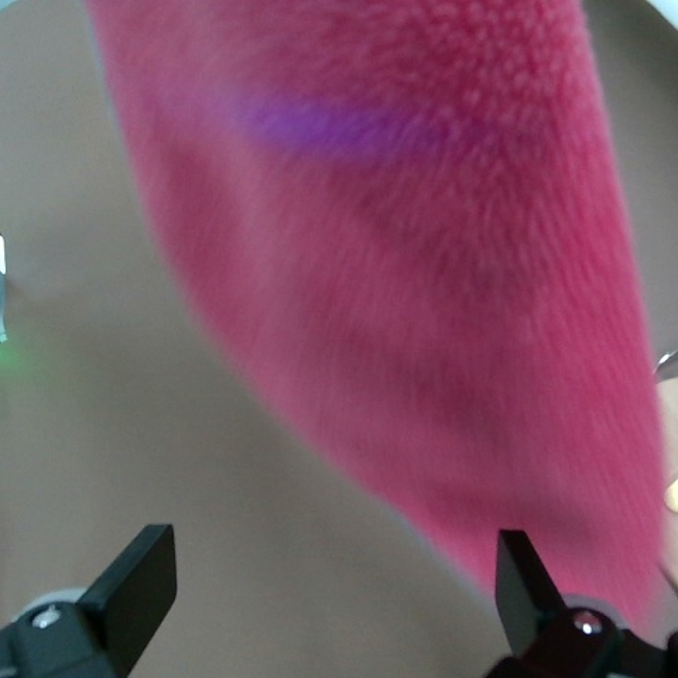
Robot, is the cloth at x=389, y=254 under 4 cm from your finger tips?
A: Yes
B: No
Answer: B
